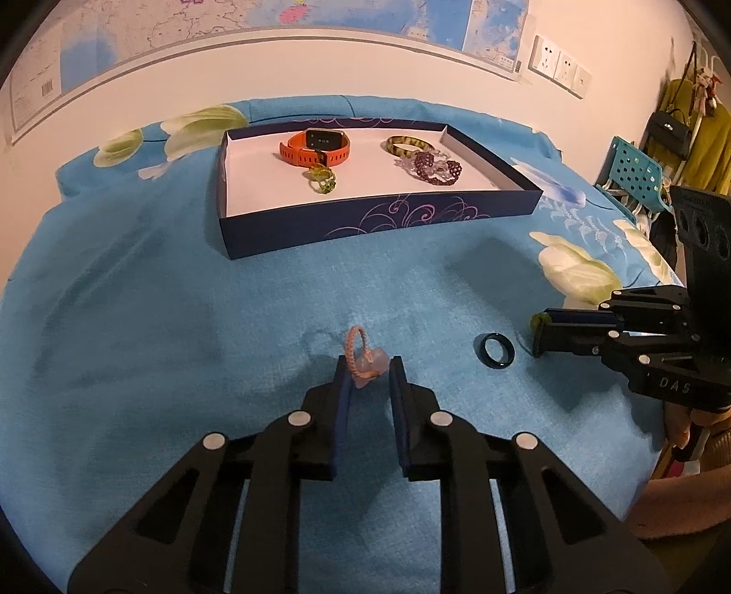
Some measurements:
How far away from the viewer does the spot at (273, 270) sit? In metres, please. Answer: Along the camera's viewing axis, the spot at (273, 270) is 0.164 m out.
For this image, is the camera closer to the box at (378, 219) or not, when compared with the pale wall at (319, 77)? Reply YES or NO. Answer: YES
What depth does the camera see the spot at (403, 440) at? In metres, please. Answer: Relative to the camera, the spot at (403, 440) sits at a depth of 0.073 m.
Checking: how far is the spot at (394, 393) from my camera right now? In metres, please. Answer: The range from the camera to the spot at (394, 393) is 0.098 m.
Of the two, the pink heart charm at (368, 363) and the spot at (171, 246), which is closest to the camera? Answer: Comparing how far the pink heart charm at (368, 363) and the spot at (171, 246) are from the camera, the nearer is the pink heart charm at (368, 363).
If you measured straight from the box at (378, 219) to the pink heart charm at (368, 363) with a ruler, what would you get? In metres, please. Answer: The segment joining the box at (378, 219) and the pink heart charm at (368, 363) has a length of 0.105 m.
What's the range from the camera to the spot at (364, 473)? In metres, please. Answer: From the lens, the spot at (364, 473) is about 0.099 m away.
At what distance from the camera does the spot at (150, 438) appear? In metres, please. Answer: Measured from the camera, the spot at (150, 438) is 0.087 m away.
